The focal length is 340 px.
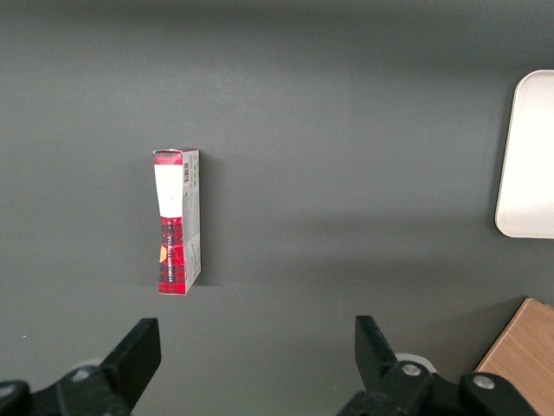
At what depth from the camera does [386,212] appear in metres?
0.545

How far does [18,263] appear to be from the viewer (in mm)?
555

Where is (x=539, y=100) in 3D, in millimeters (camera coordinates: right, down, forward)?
(397, -172, 510)

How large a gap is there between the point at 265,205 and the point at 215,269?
13.7cm

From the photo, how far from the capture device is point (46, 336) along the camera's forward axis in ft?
1.912

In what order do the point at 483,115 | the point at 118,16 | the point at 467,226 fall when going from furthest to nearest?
1. the point at 467,226
2. the point at 483,115
3. the point at 118,16

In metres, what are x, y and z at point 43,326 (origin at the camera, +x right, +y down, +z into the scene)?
(-0.409, 0.197, 0.579)

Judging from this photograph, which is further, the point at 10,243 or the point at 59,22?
the point at 10,243

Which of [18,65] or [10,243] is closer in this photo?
[18,65]

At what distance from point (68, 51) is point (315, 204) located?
43.5 cm

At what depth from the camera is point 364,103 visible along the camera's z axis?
0.512m

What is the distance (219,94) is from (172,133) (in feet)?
0.306

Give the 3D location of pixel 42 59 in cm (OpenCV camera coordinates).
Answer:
(-35.0, -22.7, 49.5)

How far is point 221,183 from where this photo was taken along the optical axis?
53.5cm

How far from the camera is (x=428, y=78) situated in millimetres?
505

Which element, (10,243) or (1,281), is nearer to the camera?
(1,281)

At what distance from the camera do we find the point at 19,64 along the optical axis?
49.6cm

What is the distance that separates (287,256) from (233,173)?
163 millimetres

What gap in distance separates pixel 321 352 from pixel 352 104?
1.384 ft

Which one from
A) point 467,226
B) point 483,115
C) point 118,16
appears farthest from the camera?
point 467,226

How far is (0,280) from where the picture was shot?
18.99 inches

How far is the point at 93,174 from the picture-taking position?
1.731 ft

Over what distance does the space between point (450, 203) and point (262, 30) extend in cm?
39.7
